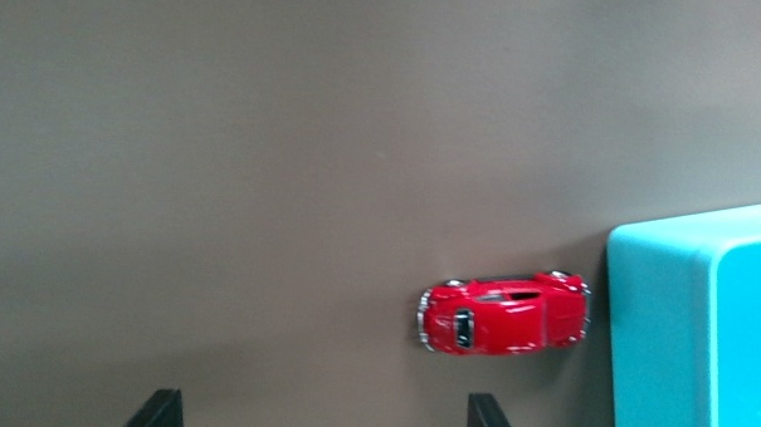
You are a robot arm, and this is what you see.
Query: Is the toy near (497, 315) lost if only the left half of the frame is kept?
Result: yes
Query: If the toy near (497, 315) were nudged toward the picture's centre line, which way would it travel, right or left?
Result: left
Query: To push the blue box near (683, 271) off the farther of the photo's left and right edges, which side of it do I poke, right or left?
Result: right
